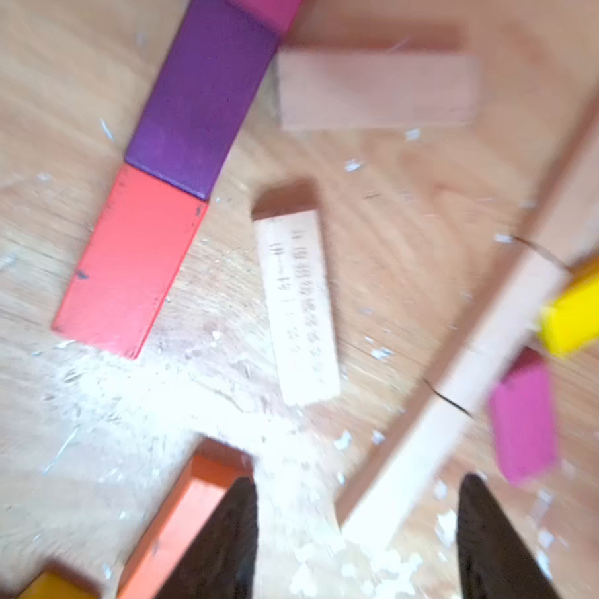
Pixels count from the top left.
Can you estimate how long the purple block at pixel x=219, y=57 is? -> 2.4 inches.
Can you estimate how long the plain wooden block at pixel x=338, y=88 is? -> 3.3 inches.
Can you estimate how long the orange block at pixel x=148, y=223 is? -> 2.4 inches.
